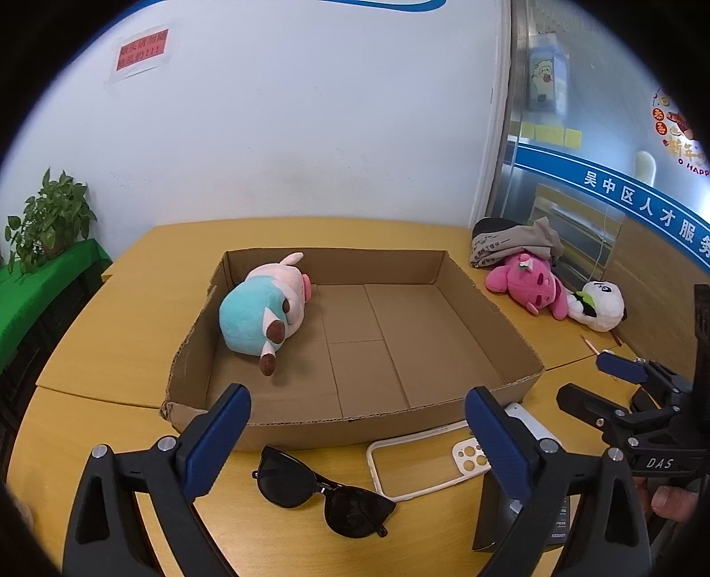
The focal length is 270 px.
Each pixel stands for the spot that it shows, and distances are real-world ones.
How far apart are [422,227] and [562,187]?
1.909ft

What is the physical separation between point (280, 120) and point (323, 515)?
3.269 ft

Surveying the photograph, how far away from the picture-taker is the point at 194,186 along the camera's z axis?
0.78m

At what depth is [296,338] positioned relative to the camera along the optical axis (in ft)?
1.33

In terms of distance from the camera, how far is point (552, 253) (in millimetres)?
640

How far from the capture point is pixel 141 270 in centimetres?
53.7

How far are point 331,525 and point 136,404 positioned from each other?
291 millimetres

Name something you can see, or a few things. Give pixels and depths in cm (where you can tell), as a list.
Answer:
- shallow cardboard box (266, 428): 21.0 cm
- panda plush (598, 303)
- cream phone case (425, 461): 26.6 cm
- pink plush (528, 284): 53.4 cm

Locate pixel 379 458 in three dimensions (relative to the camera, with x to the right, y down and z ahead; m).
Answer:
(0.025, 0.166, 0.267)

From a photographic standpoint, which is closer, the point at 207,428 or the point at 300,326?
the point at 207,428

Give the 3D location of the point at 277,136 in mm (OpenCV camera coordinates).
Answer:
(-265, -572, 755)

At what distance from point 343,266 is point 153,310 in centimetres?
39.1

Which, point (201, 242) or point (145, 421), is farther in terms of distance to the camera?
point (201, 242)

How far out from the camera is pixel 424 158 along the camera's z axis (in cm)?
89.5

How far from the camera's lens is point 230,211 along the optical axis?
2.843ft

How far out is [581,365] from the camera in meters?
0.42

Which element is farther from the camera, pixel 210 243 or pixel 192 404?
pixel 210 243

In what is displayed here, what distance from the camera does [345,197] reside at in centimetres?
93.7
